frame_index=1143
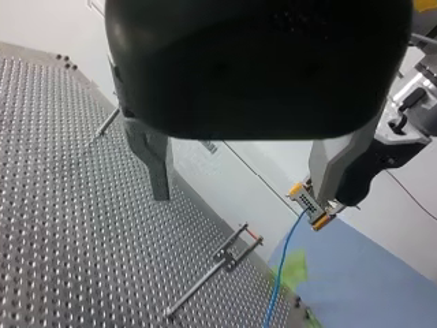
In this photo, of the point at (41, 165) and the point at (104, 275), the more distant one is the point at (41, 165).
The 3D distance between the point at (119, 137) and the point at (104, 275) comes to 41 cm.
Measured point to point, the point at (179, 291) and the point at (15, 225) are 25 cm apart.
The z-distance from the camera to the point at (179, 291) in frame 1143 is 61 cm.
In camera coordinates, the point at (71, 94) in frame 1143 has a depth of 86 cm.
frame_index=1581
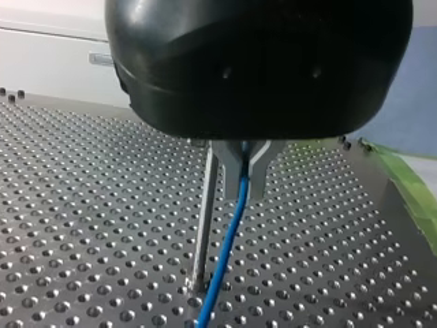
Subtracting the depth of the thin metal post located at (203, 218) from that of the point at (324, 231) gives 11 cm.
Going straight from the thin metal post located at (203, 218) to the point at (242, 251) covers 8 cm.
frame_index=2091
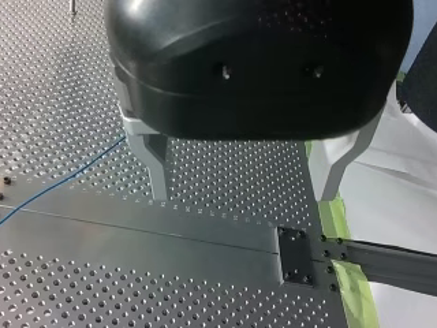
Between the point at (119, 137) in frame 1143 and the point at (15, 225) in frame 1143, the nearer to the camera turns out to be the point at (15, 225) in frame 1143.
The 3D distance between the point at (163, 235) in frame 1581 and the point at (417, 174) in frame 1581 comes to 38 cm.
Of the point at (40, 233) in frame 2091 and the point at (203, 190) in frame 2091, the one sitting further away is the point at (203, 190) in frame 2091.
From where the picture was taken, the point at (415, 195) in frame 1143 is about 143 cm away.
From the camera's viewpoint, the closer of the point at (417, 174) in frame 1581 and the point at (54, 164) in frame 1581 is the point at (54, 164) in frame 1581.
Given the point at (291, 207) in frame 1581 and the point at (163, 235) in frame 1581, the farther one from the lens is the point at (291, 207) in frame 1581.
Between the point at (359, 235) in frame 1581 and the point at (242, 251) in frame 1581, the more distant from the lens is the point at (359, 235) in frame 1581.
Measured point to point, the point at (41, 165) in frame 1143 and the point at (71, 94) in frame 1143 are 30 cm apart.
